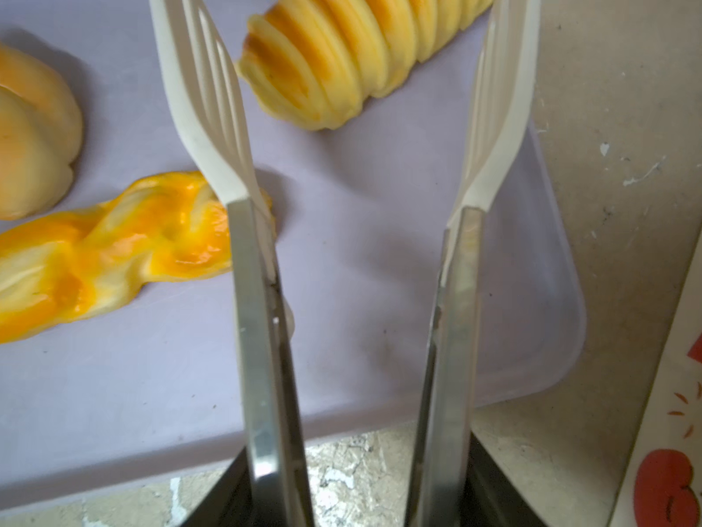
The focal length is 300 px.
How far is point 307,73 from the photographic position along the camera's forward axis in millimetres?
132

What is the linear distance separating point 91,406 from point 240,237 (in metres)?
0.15

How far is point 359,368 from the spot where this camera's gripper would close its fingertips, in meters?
0.06

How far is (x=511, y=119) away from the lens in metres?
0.08

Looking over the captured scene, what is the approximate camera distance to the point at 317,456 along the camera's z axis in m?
0.15

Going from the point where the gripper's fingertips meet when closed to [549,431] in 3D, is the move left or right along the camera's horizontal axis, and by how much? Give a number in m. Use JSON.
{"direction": "right", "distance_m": 0.097}

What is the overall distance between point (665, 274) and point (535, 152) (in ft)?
0.31

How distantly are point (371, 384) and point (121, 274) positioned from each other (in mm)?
128

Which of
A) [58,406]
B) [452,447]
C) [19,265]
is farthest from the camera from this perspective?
[58,406]

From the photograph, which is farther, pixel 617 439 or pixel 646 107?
pixel 646 107

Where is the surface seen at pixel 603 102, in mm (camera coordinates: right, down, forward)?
(148, -88, 168)

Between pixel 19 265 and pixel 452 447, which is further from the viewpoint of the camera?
pixel 19 265

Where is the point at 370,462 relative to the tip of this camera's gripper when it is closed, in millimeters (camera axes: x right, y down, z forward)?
(6, 42, 52)

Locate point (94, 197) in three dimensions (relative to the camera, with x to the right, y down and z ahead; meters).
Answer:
(-0.139, -0.033, 0.165)

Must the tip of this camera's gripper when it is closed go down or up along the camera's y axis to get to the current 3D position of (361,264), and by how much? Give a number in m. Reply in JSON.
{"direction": "up", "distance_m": 0.050}

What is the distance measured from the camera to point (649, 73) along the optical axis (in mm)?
169

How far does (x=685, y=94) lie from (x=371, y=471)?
26.7 cm

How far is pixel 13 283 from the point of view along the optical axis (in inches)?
5.22

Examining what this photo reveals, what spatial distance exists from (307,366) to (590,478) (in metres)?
0.15

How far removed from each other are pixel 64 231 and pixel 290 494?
147mm

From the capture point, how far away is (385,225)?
0.16 metres

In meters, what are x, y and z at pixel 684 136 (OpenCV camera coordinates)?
(0.193, -0.069, 0.164)

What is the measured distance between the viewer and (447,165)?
161mm

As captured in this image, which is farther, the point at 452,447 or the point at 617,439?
the point at 617,439

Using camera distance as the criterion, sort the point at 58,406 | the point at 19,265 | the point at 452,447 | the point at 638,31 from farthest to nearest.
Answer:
1. the point at 638,31
2. the point at 58,406
3. the point at 19,265
4. the point at 452,447

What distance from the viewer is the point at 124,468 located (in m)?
0.15

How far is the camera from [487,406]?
149mm
